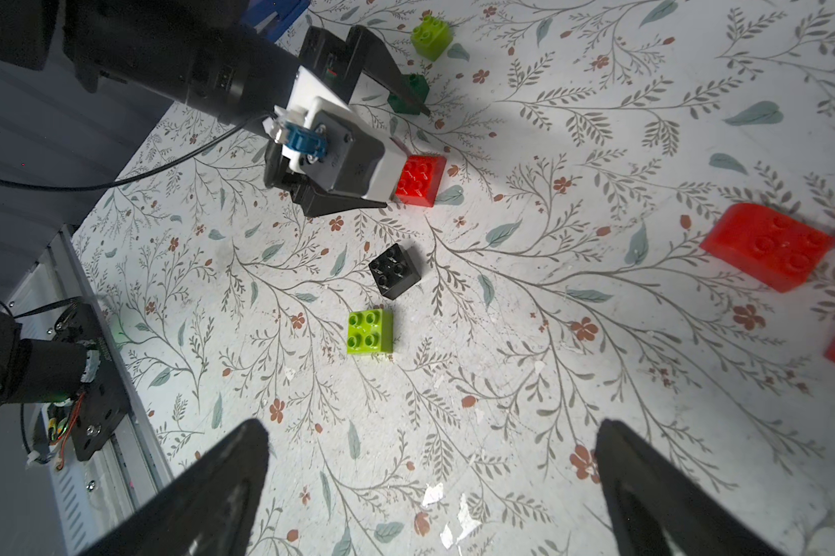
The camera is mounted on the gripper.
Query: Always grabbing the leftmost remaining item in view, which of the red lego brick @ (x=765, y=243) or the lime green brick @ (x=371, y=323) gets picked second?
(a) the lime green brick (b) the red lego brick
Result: b
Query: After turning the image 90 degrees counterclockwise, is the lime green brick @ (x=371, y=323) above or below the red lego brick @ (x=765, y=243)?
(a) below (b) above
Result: a
